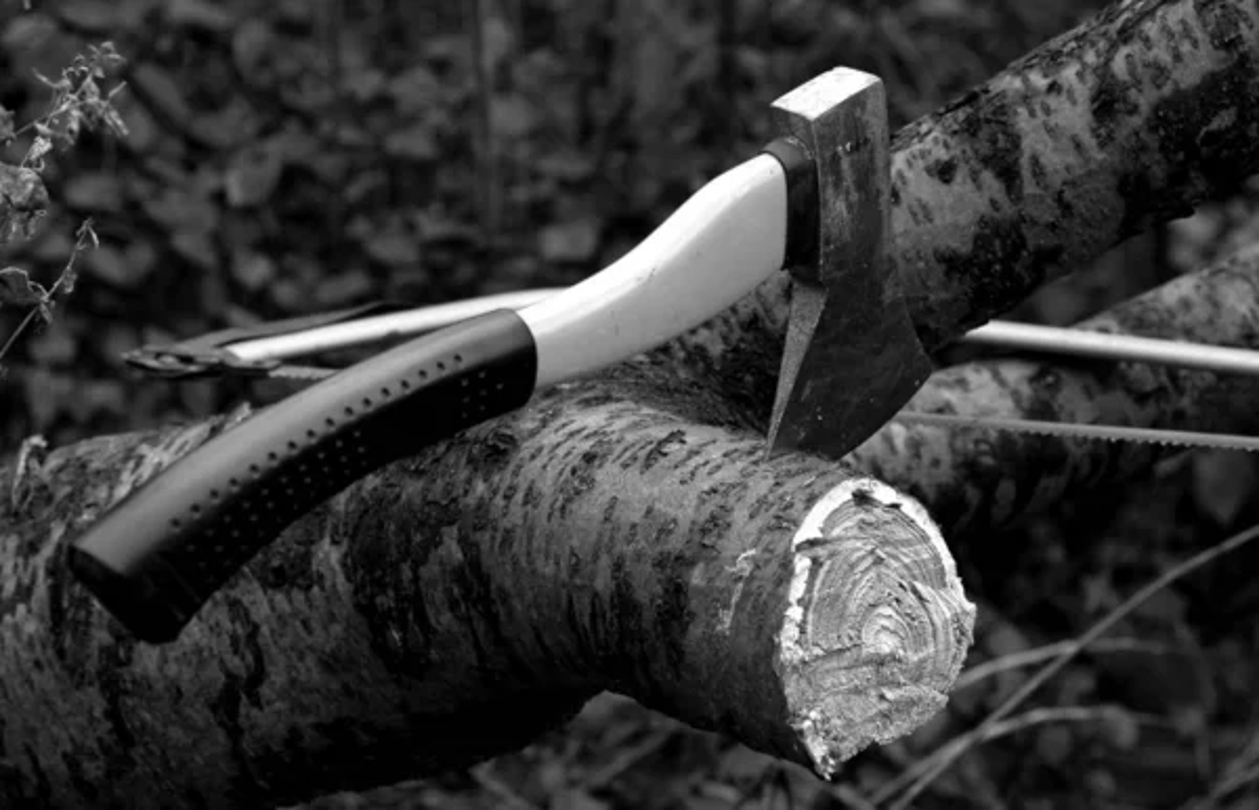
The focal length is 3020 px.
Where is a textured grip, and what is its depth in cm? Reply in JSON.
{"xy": [292, 466], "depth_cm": 107.7}
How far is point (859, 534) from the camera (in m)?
1.069
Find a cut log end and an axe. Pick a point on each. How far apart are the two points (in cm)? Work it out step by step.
Cut log end: at (869, 622), depth ≈ 107.1 cm
Axe: at (559, 345), depth ≈ 113.3 cm
Gap in the image plane ≈ 14.9 cm
Depth gap = 113.3 - 107.1 = 6.2 cm
Straight-line distance = √(gap in the image plane² + depth gap²) = √(14.9² + 6.2²) = 16.1 cm
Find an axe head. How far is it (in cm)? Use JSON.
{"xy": [842, 273], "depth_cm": 118.0}
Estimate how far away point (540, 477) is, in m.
1.160
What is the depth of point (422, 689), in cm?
121.4
